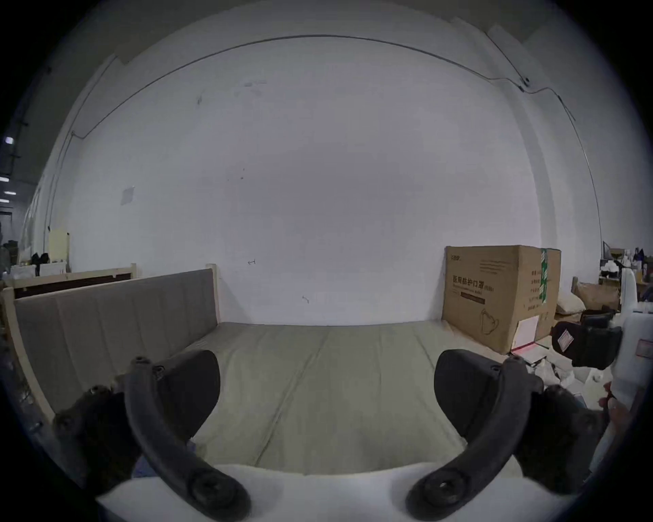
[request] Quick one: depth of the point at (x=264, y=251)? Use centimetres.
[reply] 113.0 centimetres
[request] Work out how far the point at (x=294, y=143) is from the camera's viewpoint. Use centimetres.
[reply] 109.6 centimetres
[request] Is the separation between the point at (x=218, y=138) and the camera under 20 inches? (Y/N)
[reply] N
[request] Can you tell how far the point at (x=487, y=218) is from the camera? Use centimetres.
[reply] 114.1 centimetres
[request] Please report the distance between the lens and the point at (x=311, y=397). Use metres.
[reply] 0.499 metres
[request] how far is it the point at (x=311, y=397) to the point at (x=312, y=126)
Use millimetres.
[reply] 1453 millimetres
